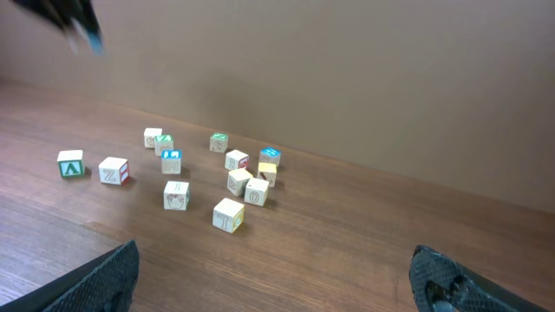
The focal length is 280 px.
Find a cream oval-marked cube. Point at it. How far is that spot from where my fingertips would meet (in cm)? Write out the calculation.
Where the fingertips would meet: at (274, 258), depth ≈ 9.5 cm
Cream oval-marked cube: at (228, 217), depth ≈ 35.6 cm
Ahead = object depth − fingertip depth = 35.6 − 9.5 = 26.1 cm
Right of the fingertips ≈ -5.8 cm
Down from the fingertips ≈ 4.4 cm
Straight-line distance = √(ahead² + right² + down²) = √(26.1² + (-5.8)² + 4.4²) = 27.1 cm
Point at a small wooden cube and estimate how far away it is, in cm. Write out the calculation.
Position in the image: (176, 191)
Edge pixels: (176, 181), (176, 209)
Size in pixels = 209 − 181 = 28 px
Actual size ≈ 3.8 cm
Distance = focal length × actual size / size in pixels = 280 × 3.8 / 28 = 38.0 cm
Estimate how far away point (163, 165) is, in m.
0.467
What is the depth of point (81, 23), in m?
0.380
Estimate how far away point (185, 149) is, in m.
0.558
